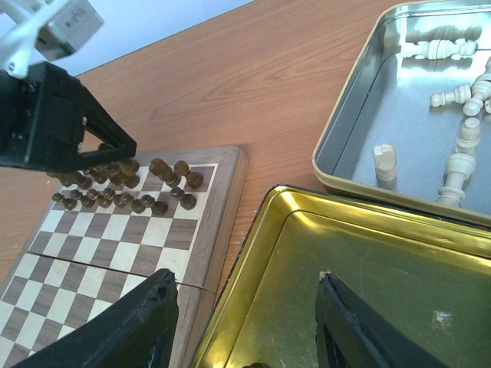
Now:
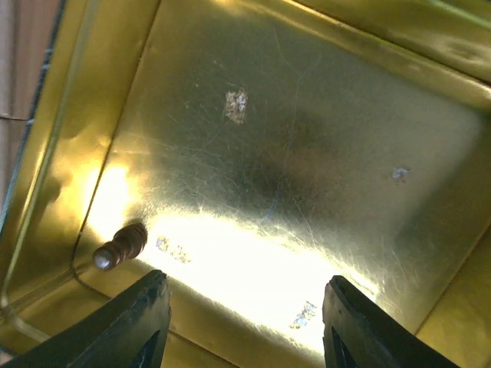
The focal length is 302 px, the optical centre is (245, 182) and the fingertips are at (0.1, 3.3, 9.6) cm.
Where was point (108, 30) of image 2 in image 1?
[260, 241]
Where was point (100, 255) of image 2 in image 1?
out of view
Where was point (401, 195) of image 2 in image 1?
[450, 333]
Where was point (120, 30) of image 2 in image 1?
[265, 241]
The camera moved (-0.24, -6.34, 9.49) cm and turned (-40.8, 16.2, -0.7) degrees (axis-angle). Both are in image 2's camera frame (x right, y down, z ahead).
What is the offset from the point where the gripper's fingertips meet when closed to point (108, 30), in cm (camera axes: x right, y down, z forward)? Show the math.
Match in image 1: (260, 241)
Lens distortion: small
With the camera's turn undone = (260, 241) rotated by (40.8, -16.2, 0.7) degrees = (166, 5)
Shift in x = 166 - 108 = 58 px
Pixels from centre = 166 - 245 = -79 px
Depth = (focal length * move right - pixels from centre * move ahead) / shift = (302 * (-0.24) - (-79) * 9.49) / 58 = (-72.48 - (-749.71)) / 58 = 677.23 / 58 = 11.7 cm
Right of the camera = (x - centre x) * depth / focal length = (108 - 245) * 11.7 / 302 = -5.3 cm
Down from the camera = (y - centre y) * depth / focal length = (30 - 182) * 11.7 / 302 = -5.9 cm
From the fingertips = (right, down, depth) - fingertips = (-5.3, -5.9, 11.7) - (0.1, 3.3, 9.6) = (-5.4, -9.2, 2.1) cm
Between the fingers? no
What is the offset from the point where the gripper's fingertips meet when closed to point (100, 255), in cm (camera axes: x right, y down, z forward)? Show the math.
Match in image 1: out of view, so can't triangulate
Depth ~ 12.8 cm
Right of the camera = (x - centre x) * depth / focal length = (100 - 245) * 12.8 / 302 = -6.1 cm
Down from the camera = (y - centre y) * depth / focal length = (255 - 182) * 12.8 / 302 = 3.1 cm
From the fingertips = (right, down, depth) - fingertips = (-6.1, 3.1, 12.8) - (0.1, 3.3, 9.6) = (-6.2, -0.2, 3.2) cm
Between the fingers? no
